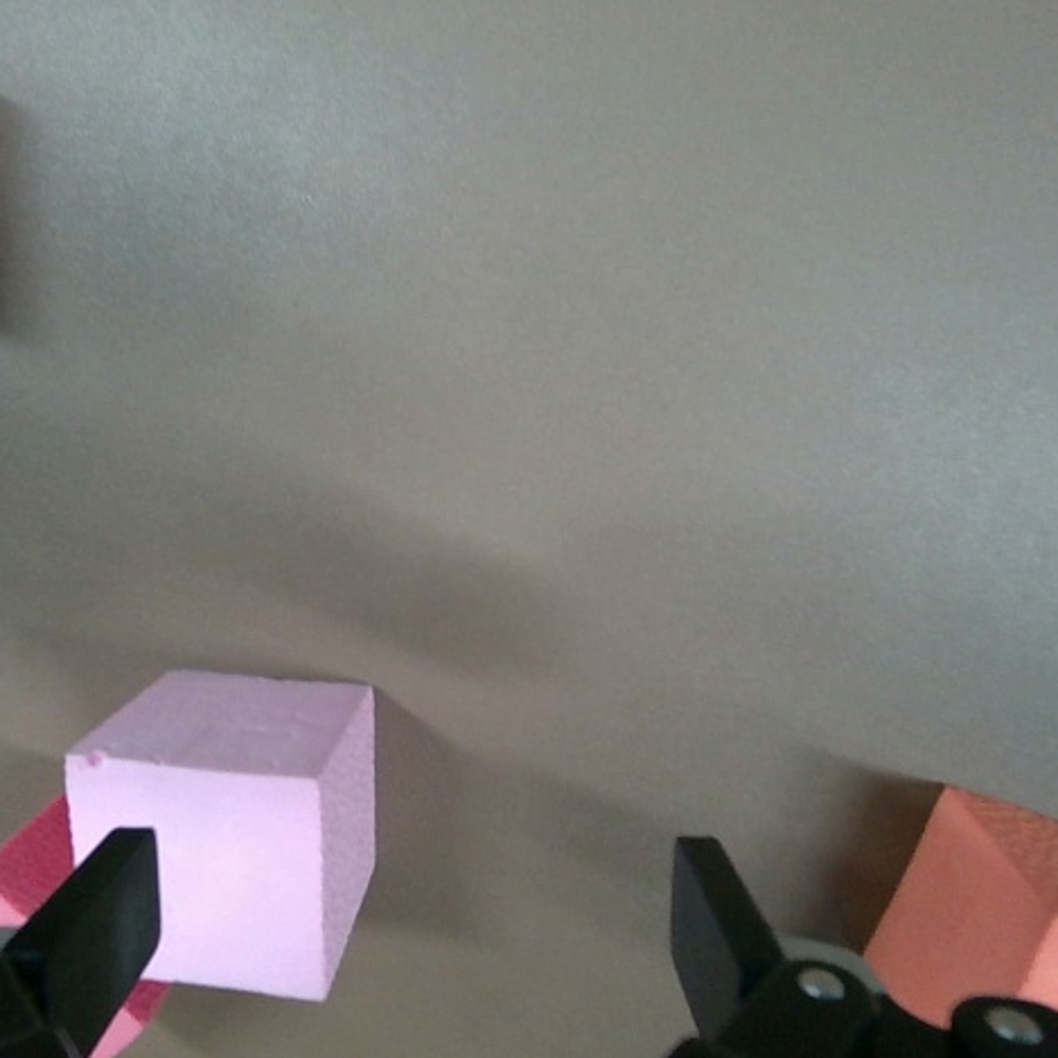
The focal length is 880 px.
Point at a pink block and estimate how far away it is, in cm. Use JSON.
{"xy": [247, 768], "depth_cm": 20.5}
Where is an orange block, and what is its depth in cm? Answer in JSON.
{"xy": [1018, 903], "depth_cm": 20.0}
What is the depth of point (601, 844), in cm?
26.0
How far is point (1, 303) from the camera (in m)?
0.25
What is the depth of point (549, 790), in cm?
25.8
